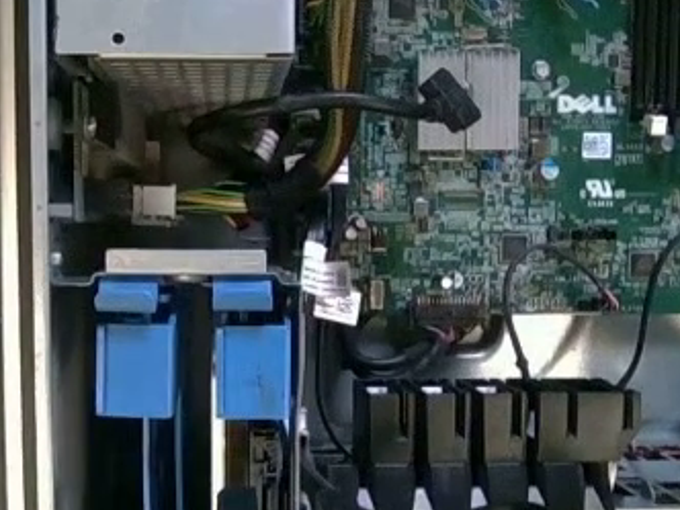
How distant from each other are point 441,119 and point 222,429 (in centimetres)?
14.4

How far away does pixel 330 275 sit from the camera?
0.304 meters

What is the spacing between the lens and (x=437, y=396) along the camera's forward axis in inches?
11.68

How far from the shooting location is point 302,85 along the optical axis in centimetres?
30.3

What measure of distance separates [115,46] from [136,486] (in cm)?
14.7

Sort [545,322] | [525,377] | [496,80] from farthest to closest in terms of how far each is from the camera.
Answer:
1. [545,322]
2. [496,80]
3. [525,377]

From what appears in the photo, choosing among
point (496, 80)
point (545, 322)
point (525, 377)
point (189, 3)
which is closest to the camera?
point (189, 3)

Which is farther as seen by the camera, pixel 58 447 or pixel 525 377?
pixel 525 377

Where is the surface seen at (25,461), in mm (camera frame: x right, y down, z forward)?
(-149, 99, 363)

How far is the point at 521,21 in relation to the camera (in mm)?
373

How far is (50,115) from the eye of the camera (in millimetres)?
203

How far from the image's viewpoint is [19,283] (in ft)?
1.185

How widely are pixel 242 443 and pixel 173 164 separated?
0.164 m

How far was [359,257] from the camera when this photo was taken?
14.50 inches

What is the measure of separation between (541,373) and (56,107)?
0.265 m

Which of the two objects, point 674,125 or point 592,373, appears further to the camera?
point 592,373

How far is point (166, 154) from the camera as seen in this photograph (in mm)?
353

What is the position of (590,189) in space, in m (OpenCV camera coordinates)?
(0.111, -0.029, 0.382)

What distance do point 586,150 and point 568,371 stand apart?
10.2cm

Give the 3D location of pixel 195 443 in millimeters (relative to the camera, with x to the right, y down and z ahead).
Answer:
(-47, 61, 254)

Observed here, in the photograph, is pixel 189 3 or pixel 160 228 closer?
pixel 189 3

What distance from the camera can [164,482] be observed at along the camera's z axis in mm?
256
